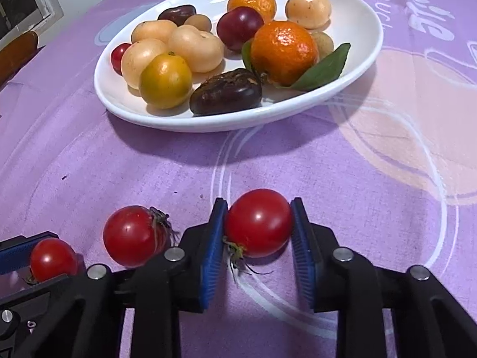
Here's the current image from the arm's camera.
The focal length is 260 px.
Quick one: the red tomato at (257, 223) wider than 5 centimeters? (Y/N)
N.
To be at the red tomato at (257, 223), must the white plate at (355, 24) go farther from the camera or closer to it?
closer
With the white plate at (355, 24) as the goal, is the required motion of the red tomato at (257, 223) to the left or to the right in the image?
right
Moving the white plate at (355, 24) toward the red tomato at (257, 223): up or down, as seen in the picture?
down
